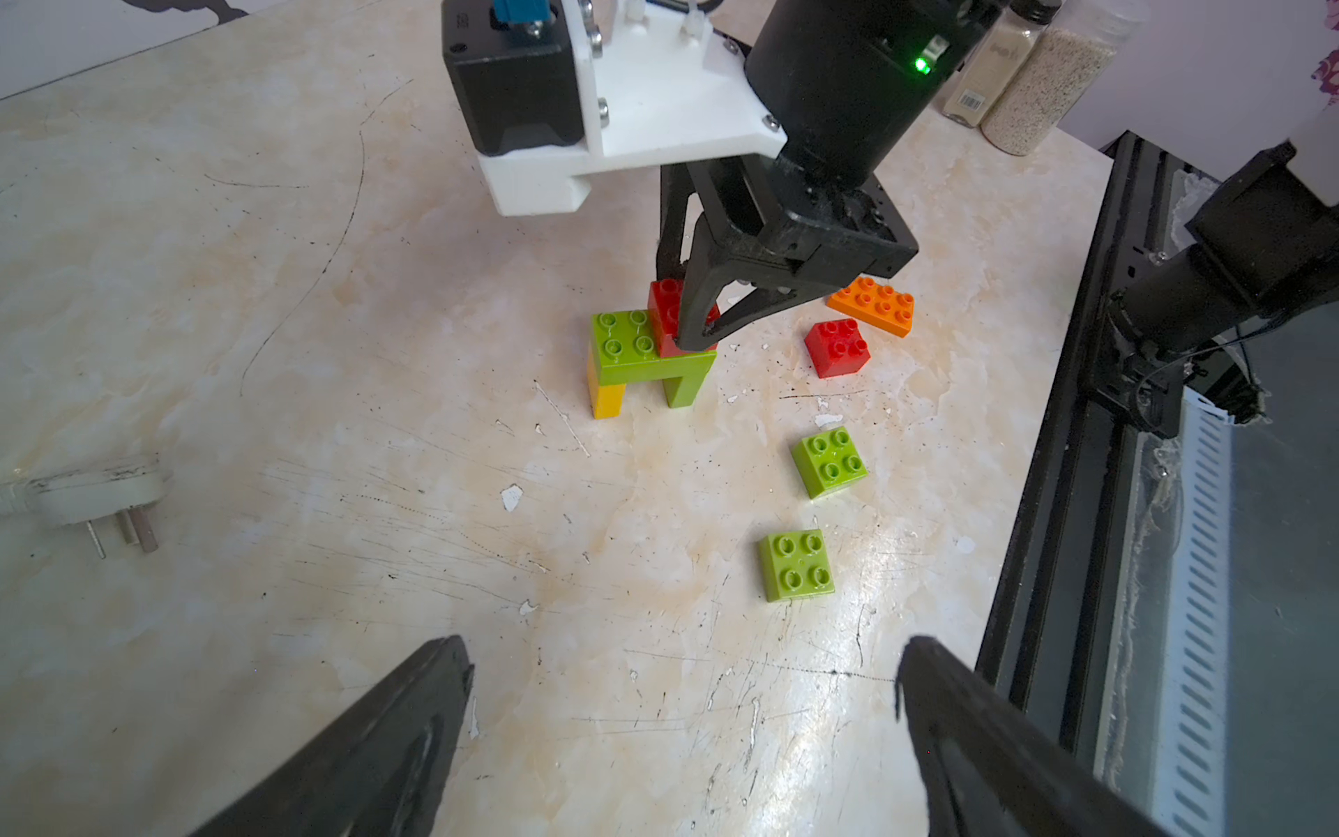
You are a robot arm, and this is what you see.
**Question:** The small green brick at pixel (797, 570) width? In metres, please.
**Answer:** Looks like 0.036 metres.

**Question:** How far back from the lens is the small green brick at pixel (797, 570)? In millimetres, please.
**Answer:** Maybe 248 millimetres.

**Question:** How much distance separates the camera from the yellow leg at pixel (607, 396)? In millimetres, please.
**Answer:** Estimated at 265 millimetres.

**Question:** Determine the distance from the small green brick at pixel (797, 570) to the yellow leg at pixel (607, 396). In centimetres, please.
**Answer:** Just about 13.6 centimetres.

